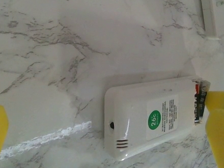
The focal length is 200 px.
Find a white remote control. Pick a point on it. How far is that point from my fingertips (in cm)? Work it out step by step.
Where the fingertips would meet: pixel (107, 117), depth ≈ 9.5 cm
White remote control: pixel (152, 118), depth ≈ 16.0 cm
Forward = object depth - fingertip depth = 16.0 - 9.5 = 6.5 cm
Right of the fingertips ≈ 3.7 cm
Down from the fingertips ≈ 2.1 cm
Total distance = sqrt(forward^2 + right^2 + down^2) = sqrt(6.5^2 + 3.7^2 + 2.1^2) = 7.8 cm
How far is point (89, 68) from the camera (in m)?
0.15
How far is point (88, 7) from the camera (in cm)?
14.6
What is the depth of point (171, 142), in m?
0.20
